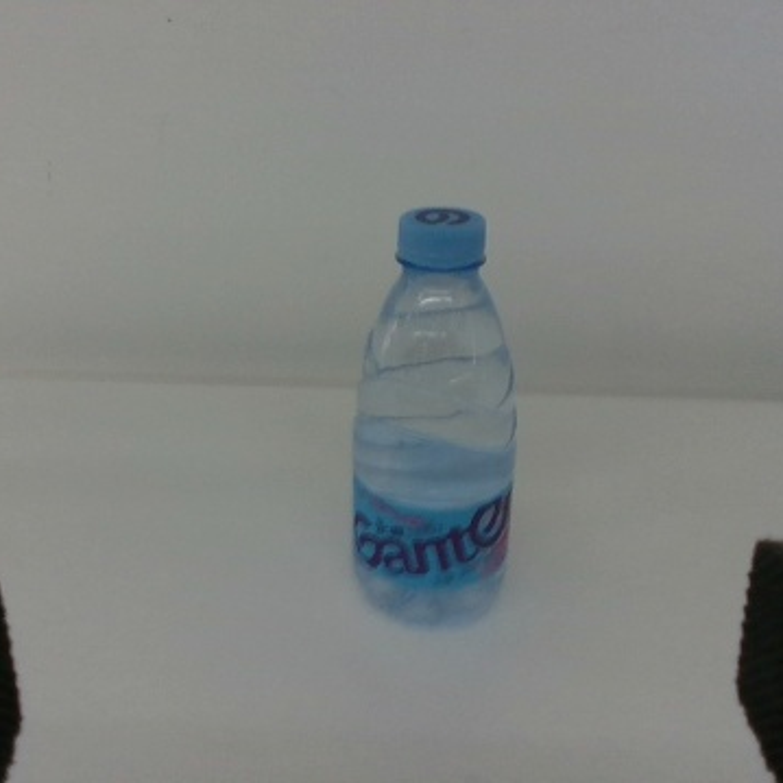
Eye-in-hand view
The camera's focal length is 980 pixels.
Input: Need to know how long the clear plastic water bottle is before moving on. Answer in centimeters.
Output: The real-world length of the clear plastic water bottle comes to approximately 16.2 cm.
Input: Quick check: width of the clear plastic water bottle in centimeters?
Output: The width across the clear plastic water bottle works out to 5.8 cm.
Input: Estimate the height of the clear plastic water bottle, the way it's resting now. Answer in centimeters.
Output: As it sits, the clear plastic water bottle is 16.7 cm tall.
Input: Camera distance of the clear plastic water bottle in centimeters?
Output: In camera coordinates, the clear plastic water bottle has a depth of 35.0 cm.
